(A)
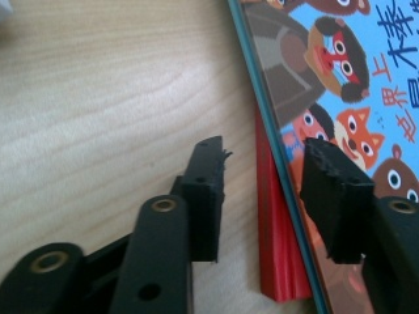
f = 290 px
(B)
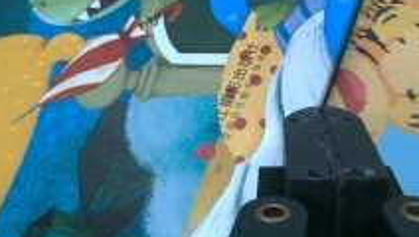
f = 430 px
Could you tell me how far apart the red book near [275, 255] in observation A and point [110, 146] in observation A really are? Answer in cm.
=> 7.7
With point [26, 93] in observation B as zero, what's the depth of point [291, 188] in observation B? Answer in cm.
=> -7.4
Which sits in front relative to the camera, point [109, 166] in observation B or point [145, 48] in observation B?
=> point [109, 166] in observation B
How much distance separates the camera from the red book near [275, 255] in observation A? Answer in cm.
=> 11.4
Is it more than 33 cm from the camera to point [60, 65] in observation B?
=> no
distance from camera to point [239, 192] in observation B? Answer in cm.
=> 9.3
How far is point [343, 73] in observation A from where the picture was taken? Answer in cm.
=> 14.1
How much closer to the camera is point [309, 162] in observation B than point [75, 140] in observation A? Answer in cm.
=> 2.9
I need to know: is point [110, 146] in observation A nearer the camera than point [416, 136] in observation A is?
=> yes
